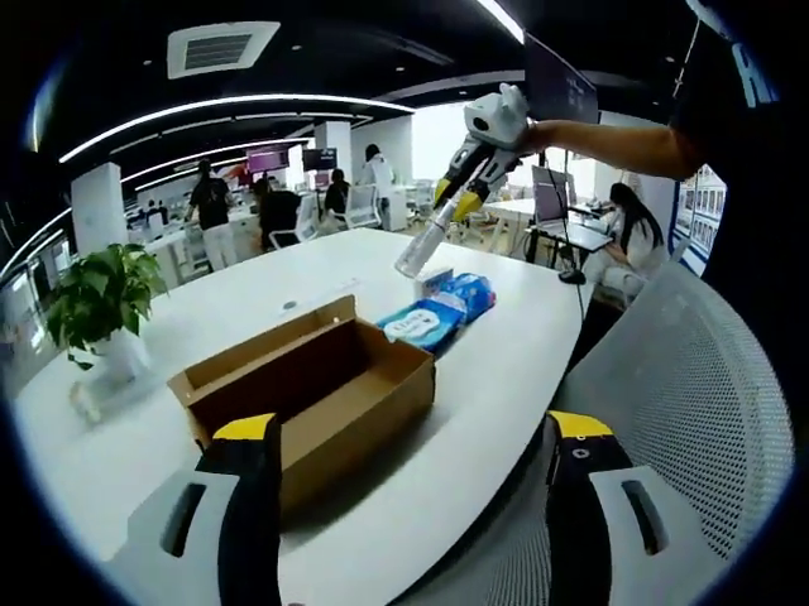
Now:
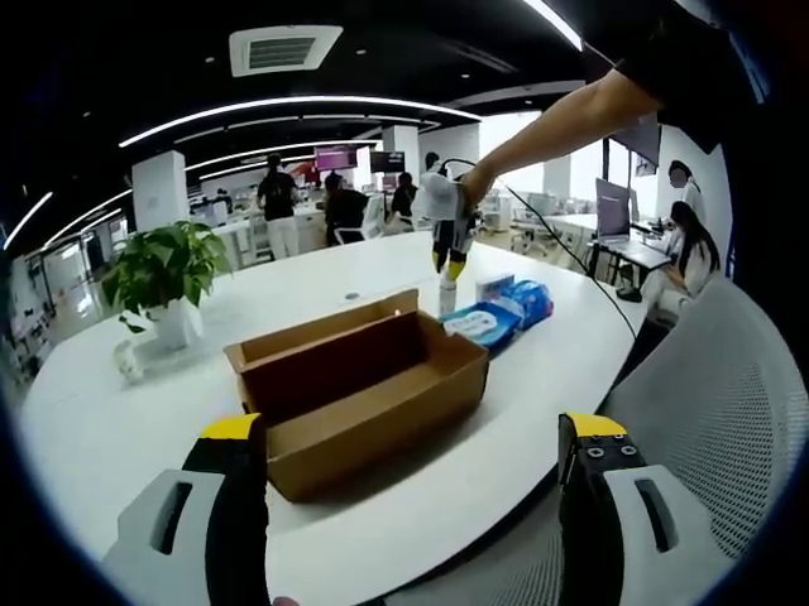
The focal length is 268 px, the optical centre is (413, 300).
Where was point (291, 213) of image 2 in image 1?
[226, 220]
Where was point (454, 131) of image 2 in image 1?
[387, 125]
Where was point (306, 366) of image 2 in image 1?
[252, 390]
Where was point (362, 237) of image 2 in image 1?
[297, 239]
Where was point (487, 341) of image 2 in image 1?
[431, 341]
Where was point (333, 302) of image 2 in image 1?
[272, 313]
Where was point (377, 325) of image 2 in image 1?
[317, 337]
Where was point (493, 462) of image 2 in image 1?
[456, 465]
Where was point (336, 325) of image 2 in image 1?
[277, 339]
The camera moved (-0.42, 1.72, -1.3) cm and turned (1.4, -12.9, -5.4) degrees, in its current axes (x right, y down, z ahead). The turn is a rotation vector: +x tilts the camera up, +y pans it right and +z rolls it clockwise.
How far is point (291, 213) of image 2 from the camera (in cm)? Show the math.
Same point in image 1: (226, 220)
Lens distortion: too large to triangulate
Depth by eye ~ 263.3 cm
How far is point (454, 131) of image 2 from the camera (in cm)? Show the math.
Same point in image 1: (387, 125)
Lens distortion: too large to triangulate
Depth by eye ~ 575.8 cm
